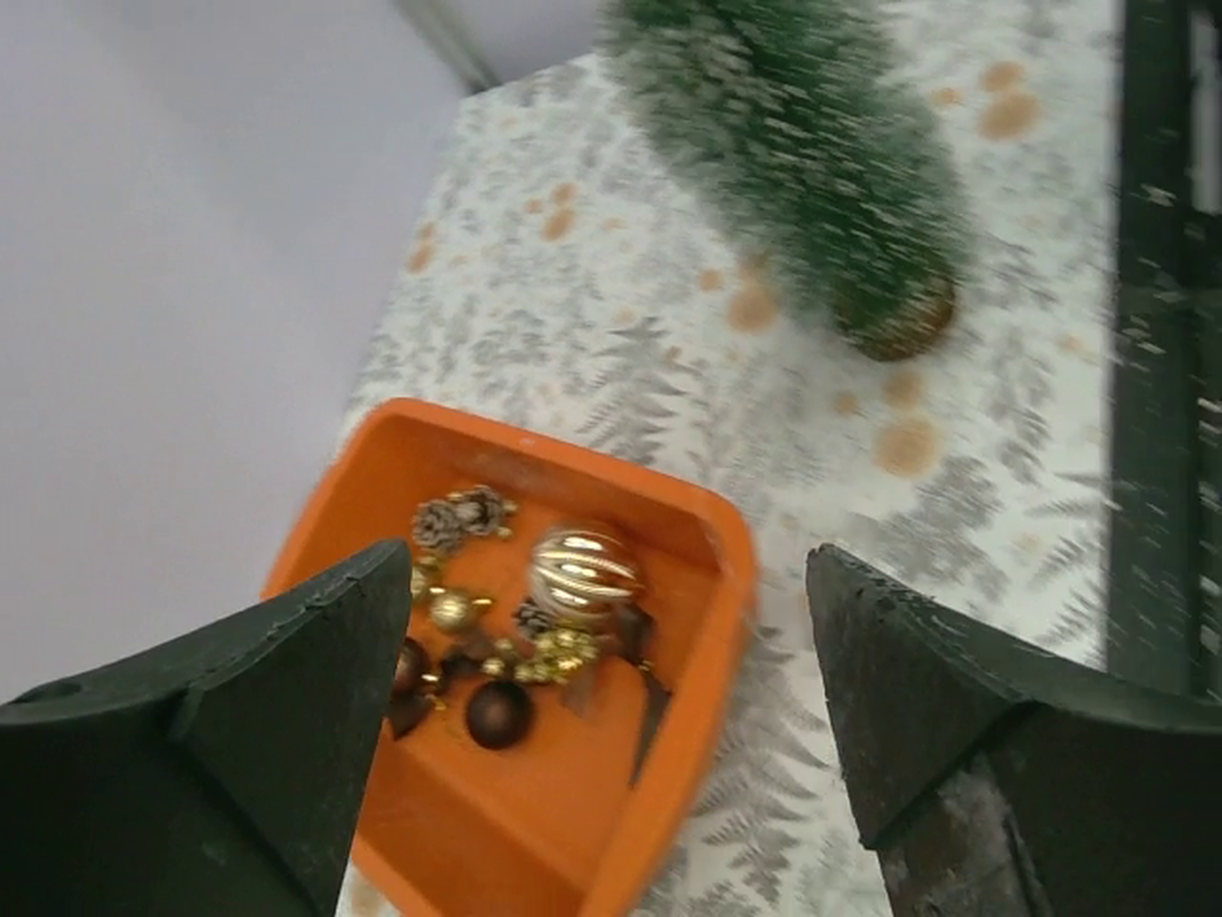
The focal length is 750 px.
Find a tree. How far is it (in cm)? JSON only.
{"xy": [774, 106], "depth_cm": 26.6}
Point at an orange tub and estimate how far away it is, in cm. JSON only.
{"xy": [537, 830], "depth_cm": 49.7}
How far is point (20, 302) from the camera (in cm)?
56.9
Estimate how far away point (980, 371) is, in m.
0.469
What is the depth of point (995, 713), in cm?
7.6
